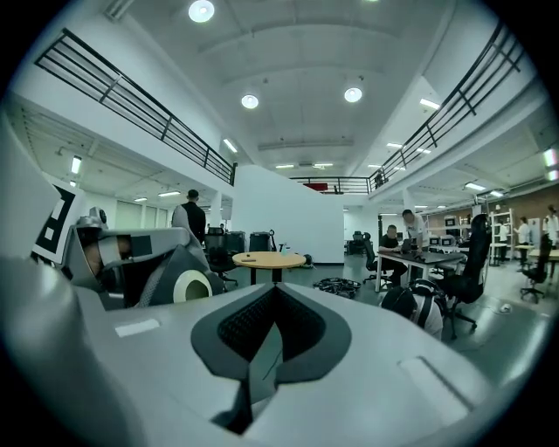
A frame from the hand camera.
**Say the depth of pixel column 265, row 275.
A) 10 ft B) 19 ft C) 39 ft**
A

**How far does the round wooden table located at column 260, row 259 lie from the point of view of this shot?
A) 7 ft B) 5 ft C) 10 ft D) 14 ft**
B

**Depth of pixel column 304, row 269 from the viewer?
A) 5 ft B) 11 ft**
B

